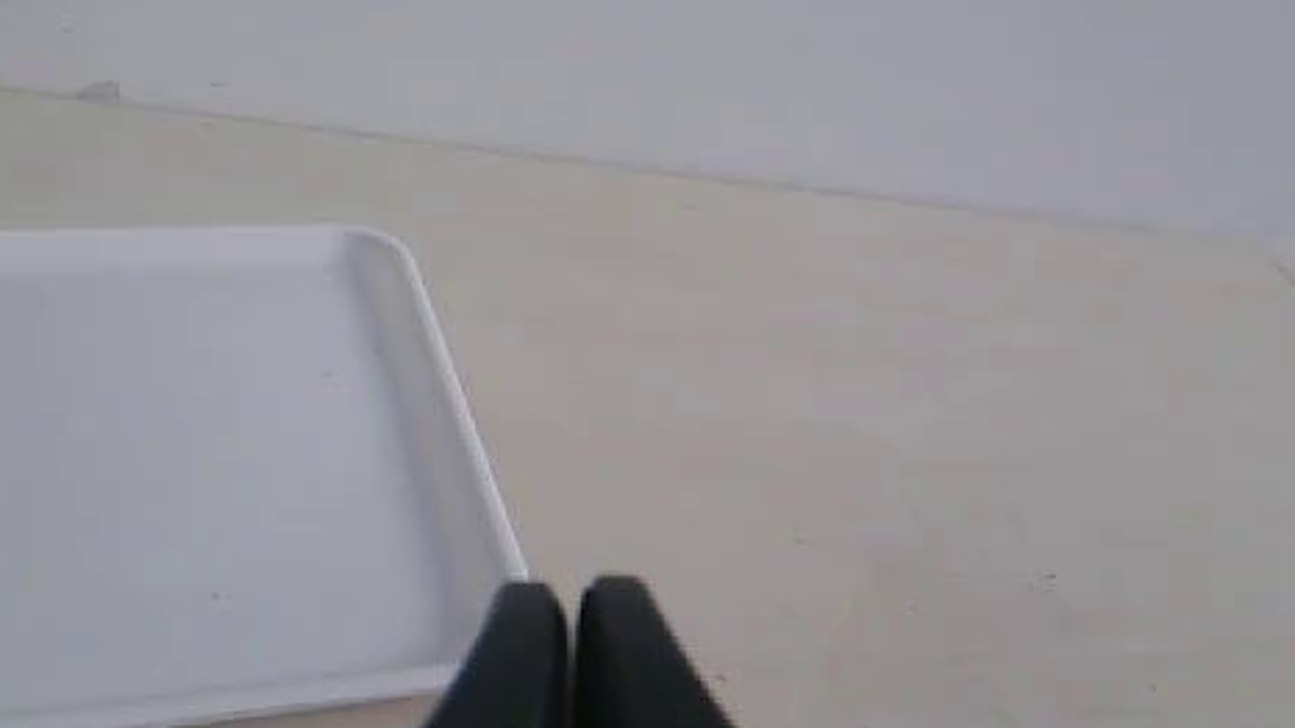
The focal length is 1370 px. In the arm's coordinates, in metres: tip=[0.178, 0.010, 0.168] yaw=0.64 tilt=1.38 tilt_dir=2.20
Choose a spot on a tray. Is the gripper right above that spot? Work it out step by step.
Tray: pixel (148, 484)
Spot straight below the gripper: below the image
Offset right in the image ≈ -0.114 m
Offset up in the image ≈ 0.250 m
Image right, in the arm's axes = (cos(yaw), sin(yaw)) = (cos(0.64), sin(0.64)) = (0.802, 0.597)
Image up, in the arm's axes = (-sin(yaw), cos(yaw)) = (-0.597, 0.802)
Move = offset right · image right + offset up · image up = -0.114 · (0.802, 0.597) + 0.250 · (-0.597, 0.802) = (-0.241, 0.132) m
New position = tip + move = (0.178, 0.010) + (-0.241, 0.132) = (-0.063, 0.142) m
Length of the move = √((-0.241)² + 0.132²) = 0.275 m
Lined up (within 0.02 m)? 0.275 ≥ 0.02, so no
